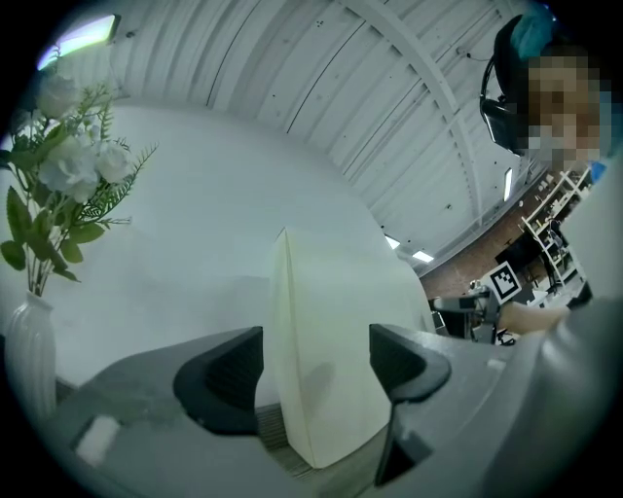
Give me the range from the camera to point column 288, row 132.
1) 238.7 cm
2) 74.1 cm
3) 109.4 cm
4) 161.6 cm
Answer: 3) 109.4 cm
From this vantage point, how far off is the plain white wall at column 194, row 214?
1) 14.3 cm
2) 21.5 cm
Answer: 2) 21.5 cm
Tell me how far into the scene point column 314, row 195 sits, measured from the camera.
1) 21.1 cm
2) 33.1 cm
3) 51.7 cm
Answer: 3) 51.7 cm
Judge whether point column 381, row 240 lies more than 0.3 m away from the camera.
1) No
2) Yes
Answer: 2) Yes
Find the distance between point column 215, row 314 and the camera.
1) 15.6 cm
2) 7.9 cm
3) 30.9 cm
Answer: 1) 15.6 cm
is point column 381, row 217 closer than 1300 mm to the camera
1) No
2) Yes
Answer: 1) No
